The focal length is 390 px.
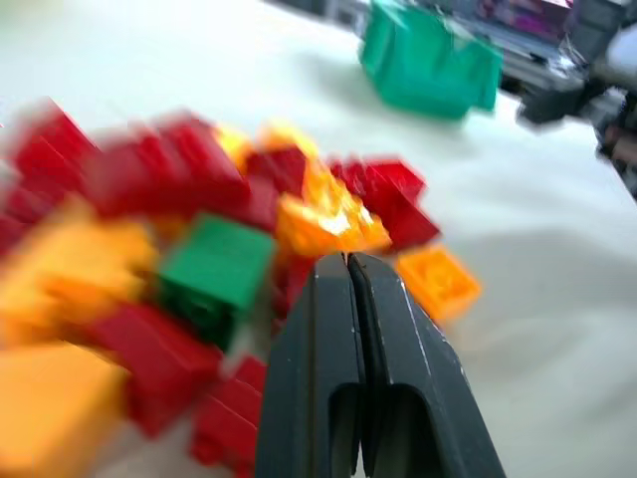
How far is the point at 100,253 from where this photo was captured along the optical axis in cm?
13.4

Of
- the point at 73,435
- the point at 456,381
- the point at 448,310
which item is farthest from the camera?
the point at 448,310

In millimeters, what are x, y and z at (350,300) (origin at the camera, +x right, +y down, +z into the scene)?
(6, 11, 70)

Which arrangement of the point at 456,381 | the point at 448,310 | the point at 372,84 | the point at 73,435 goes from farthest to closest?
the point at 372,84 → the point at 448,310 → the point at 73,435 → the point at 456,381

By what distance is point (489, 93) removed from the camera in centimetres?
43.2

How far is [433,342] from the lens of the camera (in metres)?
0.07

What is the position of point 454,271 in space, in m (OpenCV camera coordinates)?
(0.066, 0.015, 0.189)

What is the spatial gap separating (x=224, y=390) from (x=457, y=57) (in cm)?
44.2

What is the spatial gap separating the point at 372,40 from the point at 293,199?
1.249ft

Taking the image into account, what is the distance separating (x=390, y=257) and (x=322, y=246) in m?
0.06

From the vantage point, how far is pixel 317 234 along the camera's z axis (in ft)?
0.55

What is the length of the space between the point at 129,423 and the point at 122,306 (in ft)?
0.12

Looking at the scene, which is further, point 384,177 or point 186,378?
point 384,177

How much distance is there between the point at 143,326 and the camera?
11.9 cm

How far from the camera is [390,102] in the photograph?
42.5 cm

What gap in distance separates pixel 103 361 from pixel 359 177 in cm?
16.1

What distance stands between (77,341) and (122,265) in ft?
0.09

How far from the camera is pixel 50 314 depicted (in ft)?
0.40

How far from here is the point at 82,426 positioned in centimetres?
10.1

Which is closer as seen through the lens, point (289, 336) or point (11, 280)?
point (289, 336)

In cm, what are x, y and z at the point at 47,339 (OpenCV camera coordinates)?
(-8.6, 3.1, 12.3)

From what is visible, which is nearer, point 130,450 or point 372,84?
point 130,450

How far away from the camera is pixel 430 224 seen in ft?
0.72
